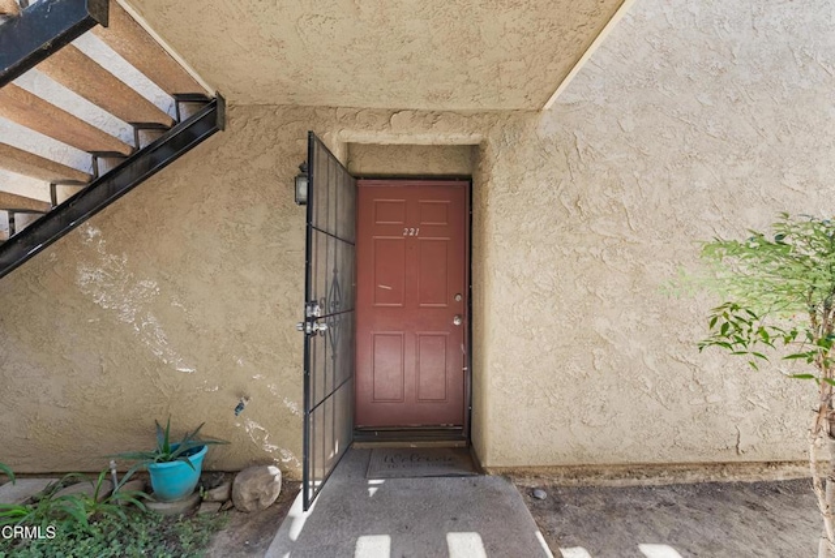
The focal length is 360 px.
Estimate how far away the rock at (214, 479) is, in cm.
280.4
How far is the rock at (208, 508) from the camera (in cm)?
259.9
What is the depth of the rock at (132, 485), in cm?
271.5
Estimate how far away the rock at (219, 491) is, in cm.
267.2
